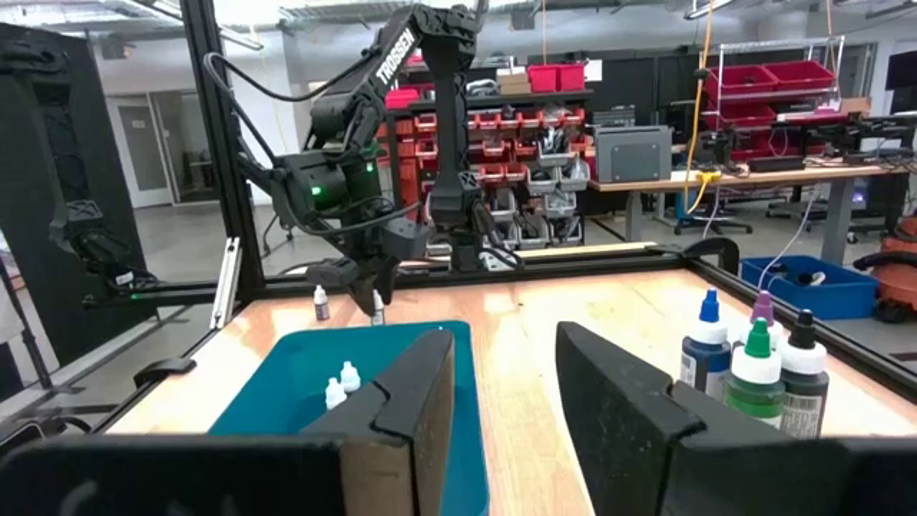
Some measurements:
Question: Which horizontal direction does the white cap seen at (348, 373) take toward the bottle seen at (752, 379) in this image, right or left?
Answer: Right

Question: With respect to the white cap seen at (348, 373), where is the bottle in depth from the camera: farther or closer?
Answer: Closer

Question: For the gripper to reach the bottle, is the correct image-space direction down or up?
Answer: Down

